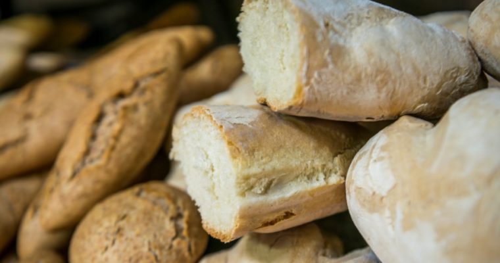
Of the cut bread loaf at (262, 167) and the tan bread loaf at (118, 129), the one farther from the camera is the tan bread loaf.
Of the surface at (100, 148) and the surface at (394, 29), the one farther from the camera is the surface at (100, 148).
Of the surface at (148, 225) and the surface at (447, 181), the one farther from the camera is the surface at (148, 225).
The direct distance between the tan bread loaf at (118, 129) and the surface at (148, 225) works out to 8.1 centimeters.
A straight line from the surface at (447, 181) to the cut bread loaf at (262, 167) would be 9.7 centimeters long.
